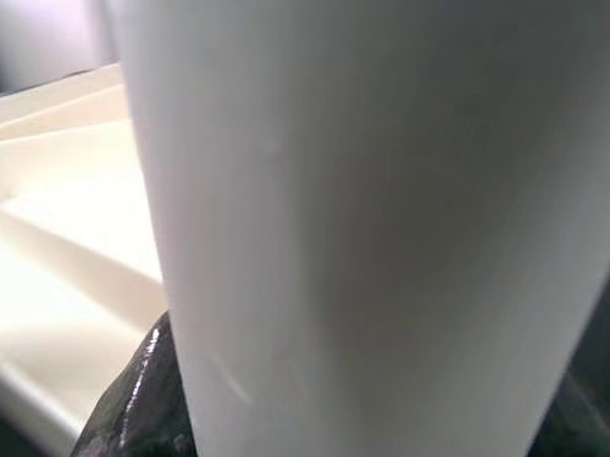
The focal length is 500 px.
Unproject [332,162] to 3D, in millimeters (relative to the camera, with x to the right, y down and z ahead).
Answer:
(3, -7, 50)

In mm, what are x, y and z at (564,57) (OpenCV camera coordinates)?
(24, -15, 46)

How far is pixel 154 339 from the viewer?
6.6cm

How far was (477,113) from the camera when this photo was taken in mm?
47

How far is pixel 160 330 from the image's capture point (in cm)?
6.7

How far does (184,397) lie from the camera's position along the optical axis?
0.06 meters

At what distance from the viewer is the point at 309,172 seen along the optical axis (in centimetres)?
5.0

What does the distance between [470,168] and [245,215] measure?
24mm

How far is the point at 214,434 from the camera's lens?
58 millimetres

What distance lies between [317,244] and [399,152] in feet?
0.04

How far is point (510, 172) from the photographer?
50 millimetres

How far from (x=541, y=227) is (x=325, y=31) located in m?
0.03

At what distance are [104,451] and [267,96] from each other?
1.74 inches

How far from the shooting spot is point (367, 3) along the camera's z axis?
4.4 cm

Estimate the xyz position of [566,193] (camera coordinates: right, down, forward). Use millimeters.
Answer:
(27, -4, 53)

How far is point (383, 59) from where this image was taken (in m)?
0.05

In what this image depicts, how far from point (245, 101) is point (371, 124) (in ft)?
0.04
